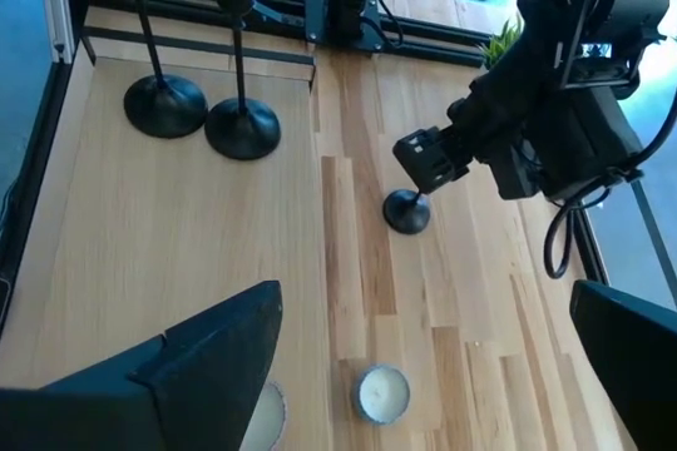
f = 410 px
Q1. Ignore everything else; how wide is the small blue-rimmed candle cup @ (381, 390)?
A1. ~64 mm.

